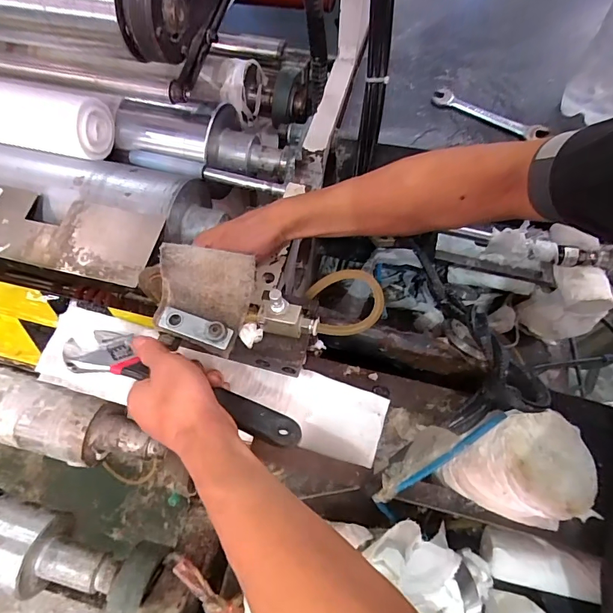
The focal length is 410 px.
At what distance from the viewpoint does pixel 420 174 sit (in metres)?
0.388

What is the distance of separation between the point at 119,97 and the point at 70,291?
29.2 centimetres

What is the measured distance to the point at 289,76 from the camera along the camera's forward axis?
628mm

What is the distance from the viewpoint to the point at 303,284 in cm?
60.5

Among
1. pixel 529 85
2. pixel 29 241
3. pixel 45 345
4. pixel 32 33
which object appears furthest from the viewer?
pixel 529 85

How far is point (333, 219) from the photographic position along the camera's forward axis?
1.358 feet

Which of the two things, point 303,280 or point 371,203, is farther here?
point 303,280

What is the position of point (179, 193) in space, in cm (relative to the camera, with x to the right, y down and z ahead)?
(-16.2, -14.5, 52.4)

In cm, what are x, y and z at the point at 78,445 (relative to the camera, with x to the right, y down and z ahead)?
(-22.1, 13.5, 39.7)

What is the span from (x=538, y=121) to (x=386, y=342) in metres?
0.373

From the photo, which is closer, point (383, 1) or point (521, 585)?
point (521, 585)

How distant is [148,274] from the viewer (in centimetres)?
38.1

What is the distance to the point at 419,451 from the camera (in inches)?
13.19

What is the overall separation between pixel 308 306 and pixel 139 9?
26.8 centimetres

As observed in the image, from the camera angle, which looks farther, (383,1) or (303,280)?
(303,280)

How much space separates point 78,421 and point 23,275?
0.637 ft

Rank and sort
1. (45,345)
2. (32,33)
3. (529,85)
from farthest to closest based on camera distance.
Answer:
(529,85) → (45,345) → (32,33)

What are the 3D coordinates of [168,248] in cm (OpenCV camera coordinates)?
(-10.5, -4.4, 31.1)

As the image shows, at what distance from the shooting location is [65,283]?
0.472 m

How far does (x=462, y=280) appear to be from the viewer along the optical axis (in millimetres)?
645

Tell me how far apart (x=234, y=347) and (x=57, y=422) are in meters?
0.199

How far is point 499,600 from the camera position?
0.378 meters

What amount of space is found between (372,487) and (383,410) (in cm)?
7.2
